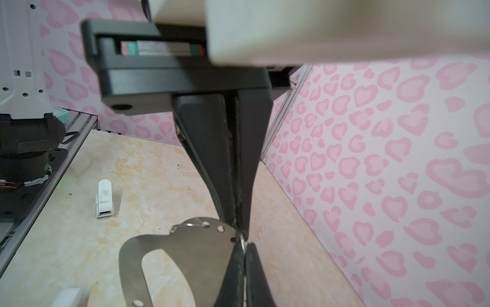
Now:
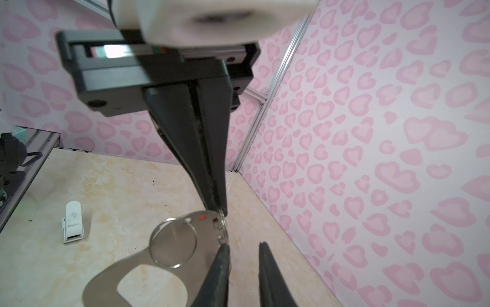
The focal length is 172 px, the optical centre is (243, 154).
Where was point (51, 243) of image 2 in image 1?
[86, 216]
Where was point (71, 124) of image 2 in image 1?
[106, 107]
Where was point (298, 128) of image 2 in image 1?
[331, 116]
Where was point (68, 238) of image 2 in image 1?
[100, 213]
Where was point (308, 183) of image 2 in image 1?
[339, 177]
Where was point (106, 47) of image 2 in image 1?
moved
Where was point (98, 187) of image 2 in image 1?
[128, 167]
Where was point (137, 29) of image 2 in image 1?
moved
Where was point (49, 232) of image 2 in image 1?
[85, 206]
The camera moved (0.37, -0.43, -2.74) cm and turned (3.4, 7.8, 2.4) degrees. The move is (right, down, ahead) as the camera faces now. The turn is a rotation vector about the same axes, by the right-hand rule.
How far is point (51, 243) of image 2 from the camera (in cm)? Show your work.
In image 1: (86, 216)
Lens distortion: small, but non-square pixels can throw off triangulation
Depth: about 31.5 cm
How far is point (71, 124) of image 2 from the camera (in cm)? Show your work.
In image 1: (106, 107)
Lens distortion: small
Without the rotation = (106, 107) rotated by (-3.4, -7.8, -2.4) degrees = (63, 119)
Shift in x = 63 - 71 = -8 px, too small to triangulate
Depth: about 57.2 cm
